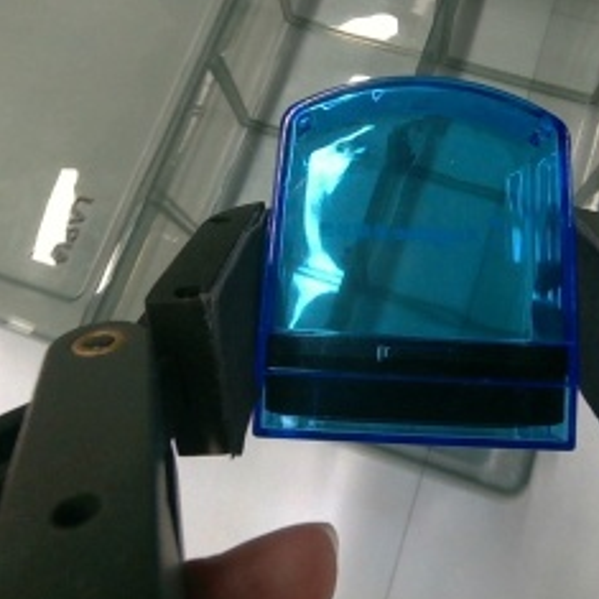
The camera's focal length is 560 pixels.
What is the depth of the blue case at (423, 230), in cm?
8.6
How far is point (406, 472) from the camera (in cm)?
18.9
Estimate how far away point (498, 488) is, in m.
0.186
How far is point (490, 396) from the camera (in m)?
0.079
